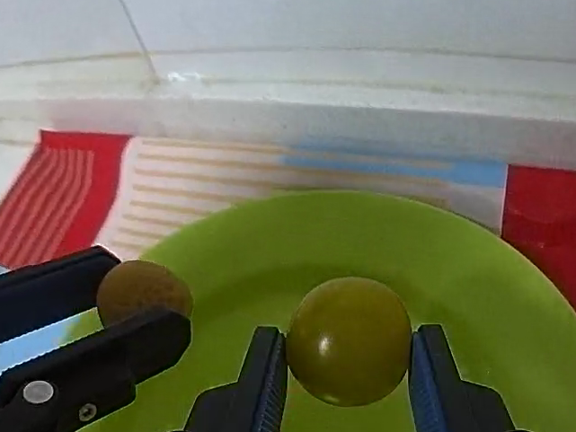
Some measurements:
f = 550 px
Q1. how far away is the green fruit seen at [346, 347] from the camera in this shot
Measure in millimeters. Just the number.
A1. 109

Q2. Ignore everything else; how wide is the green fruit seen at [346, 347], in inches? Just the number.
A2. 1

